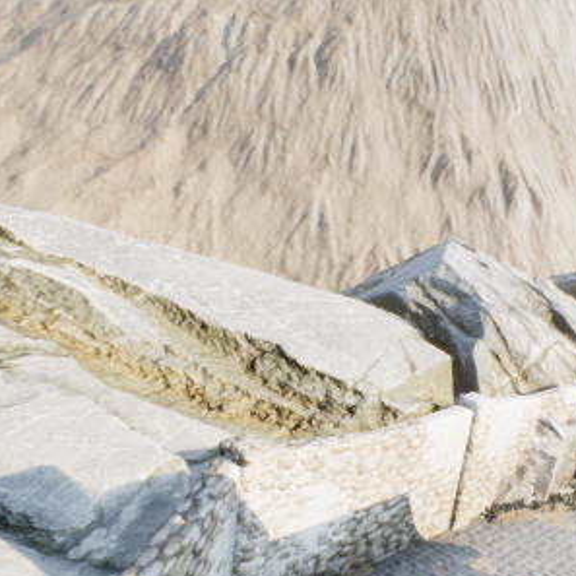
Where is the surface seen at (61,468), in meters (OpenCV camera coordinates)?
(-2.83, 2.33, 8.08)

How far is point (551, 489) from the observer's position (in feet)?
51.6

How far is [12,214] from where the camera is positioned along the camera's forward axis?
1528 cm

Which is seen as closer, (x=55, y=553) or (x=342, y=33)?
(x=55, y=553)

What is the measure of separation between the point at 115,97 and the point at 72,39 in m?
11.2

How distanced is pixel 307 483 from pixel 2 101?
187ft

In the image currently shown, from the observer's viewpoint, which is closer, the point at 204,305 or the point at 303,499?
the point at 303,499

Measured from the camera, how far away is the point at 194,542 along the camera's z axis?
740cm

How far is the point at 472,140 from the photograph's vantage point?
55.0m

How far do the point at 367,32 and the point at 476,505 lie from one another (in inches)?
2248

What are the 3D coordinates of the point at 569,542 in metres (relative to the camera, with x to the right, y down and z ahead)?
(6.82, 6.13, 13.45)

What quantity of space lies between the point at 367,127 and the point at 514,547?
46.5m

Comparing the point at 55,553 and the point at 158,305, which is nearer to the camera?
the point at 55,553

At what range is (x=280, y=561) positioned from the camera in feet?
33.1

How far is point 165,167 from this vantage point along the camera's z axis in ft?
171

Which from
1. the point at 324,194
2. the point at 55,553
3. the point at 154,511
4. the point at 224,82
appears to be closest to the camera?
the point at 55,553

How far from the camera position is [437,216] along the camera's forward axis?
4872 centimetres

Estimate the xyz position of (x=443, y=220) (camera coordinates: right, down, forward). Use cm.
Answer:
(1205, -494, 4837)

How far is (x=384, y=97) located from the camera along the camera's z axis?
5826 cm

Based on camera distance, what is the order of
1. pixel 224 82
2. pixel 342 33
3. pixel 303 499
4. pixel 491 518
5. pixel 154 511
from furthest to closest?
pixel 342 33, pixel 224 82, pixel 491 518, pixel 303 499, pixel 154 511

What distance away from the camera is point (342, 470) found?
10.7m

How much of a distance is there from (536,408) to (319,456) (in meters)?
7.89

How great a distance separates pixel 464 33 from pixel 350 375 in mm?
58457
